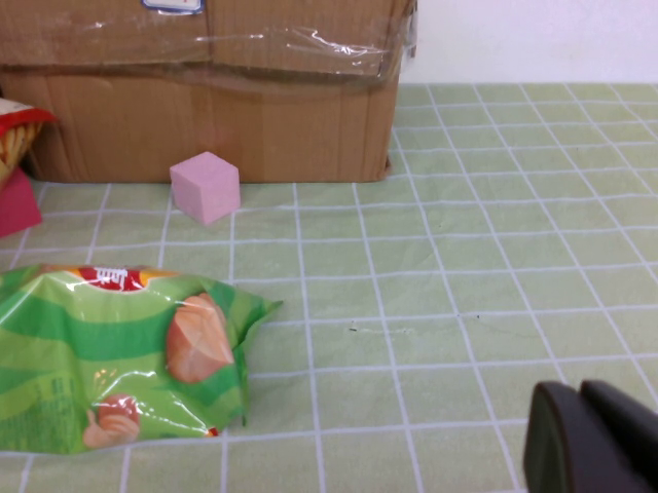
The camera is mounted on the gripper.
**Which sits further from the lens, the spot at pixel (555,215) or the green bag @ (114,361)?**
the spot at pixel (555,215)

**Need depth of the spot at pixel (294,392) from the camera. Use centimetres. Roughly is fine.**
36 centimetres

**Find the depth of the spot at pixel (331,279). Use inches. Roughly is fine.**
17 inches

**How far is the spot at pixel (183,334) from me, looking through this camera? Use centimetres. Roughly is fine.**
29 centimetres

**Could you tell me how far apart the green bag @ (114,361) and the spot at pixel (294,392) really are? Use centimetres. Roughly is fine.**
10 centimetres

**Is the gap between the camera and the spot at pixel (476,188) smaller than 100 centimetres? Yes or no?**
yes

